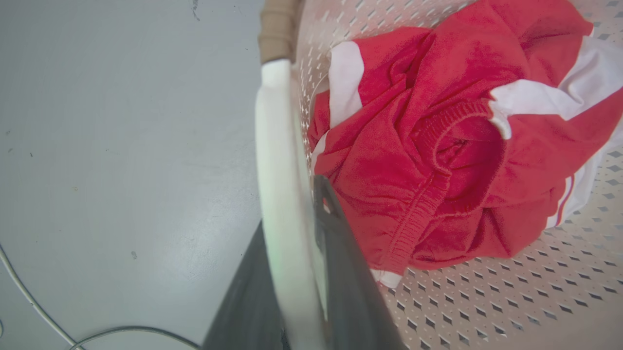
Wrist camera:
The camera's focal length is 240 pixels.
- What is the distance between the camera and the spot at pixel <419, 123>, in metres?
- Roughly 0.201 metres.
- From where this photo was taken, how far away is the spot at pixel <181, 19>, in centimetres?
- Roughly 32.9 centimetres.
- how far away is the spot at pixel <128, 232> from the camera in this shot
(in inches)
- Roughly 14.0 inches.
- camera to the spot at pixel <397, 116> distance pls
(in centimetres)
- Roughly 20.3 centimetres.
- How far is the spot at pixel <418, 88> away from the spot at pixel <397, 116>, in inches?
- Roughly 1.0 inches.
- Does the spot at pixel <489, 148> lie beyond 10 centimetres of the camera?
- Yes.
